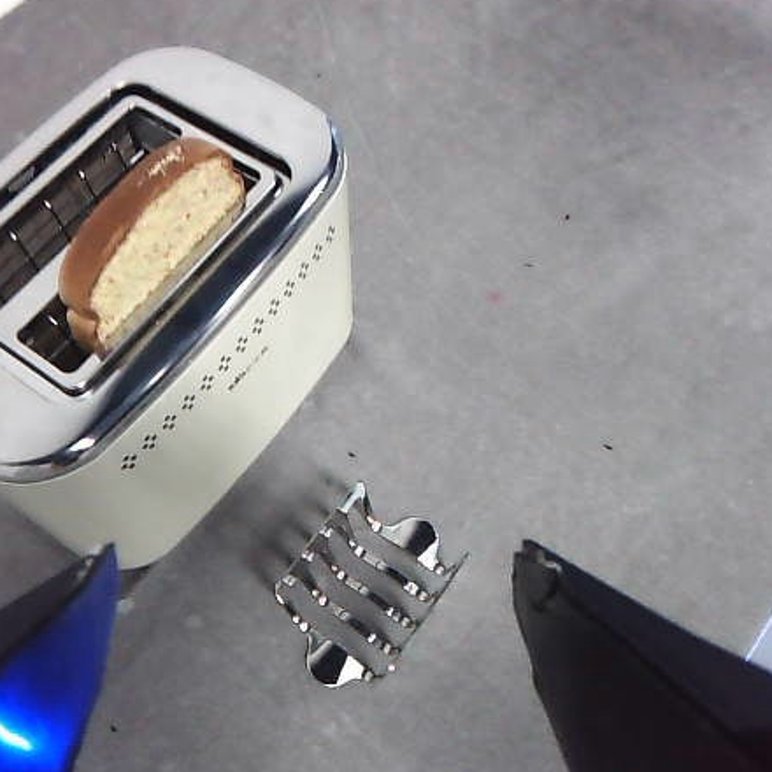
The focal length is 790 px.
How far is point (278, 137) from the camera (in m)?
0.415
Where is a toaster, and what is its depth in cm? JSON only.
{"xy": [216, 383], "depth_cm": 39.9}
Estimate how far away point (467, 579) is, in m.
0.485
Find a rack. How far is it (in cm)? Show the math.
Location: (365, 585)
Edges: (308, 667), (404, 520)
Span in the image = sqrt((404 - 308)^2 + (667 - 520)^2) = 176 px
Actual span ≈ 10.7 cm
Distance = focal length * actual span / span in the image = 790 * 10.7 / 176 = 48.0 cm
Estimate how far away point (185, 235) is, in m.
0.369
